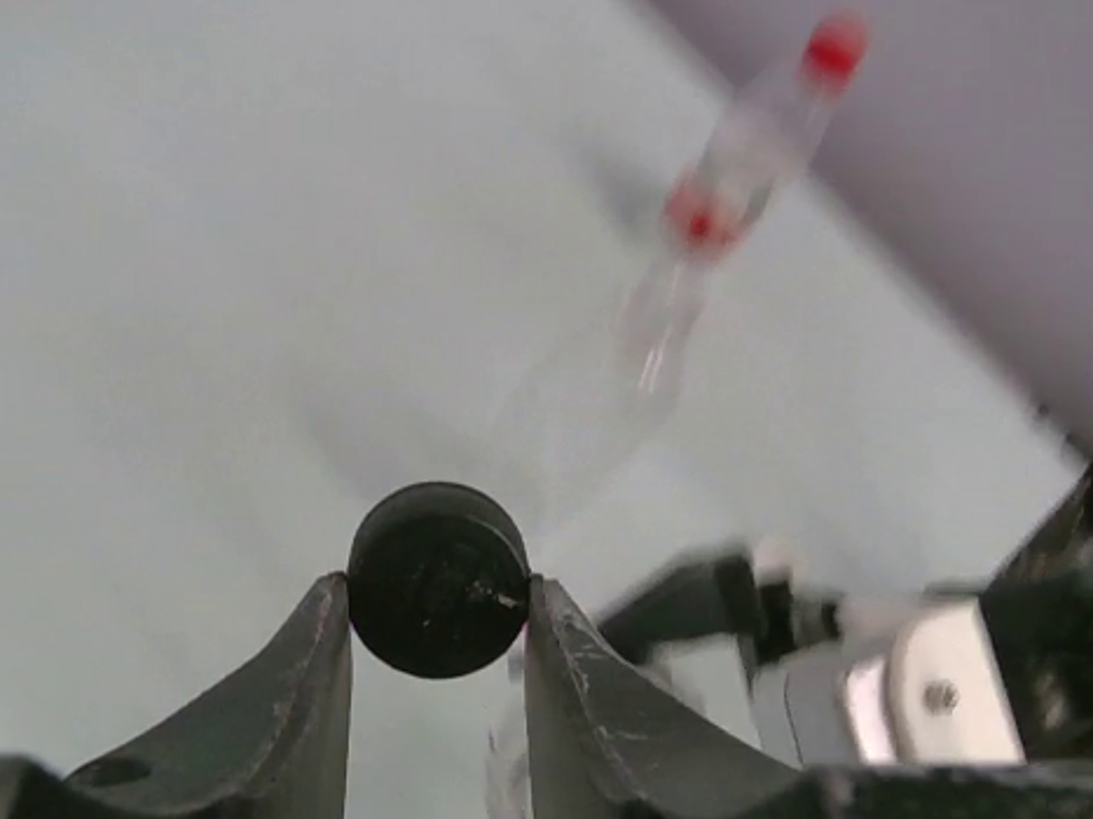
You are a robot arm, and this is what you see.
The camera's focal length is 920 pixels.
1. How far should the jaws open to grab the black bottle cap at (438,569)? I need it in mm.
28 mm
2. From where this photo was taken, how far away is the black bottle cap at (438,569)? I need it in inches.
5.5 in
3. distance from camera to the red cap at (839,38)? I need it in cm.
51.6 cm
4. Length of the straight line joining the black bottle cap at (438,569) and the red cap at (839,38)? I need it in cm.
51.3 cm
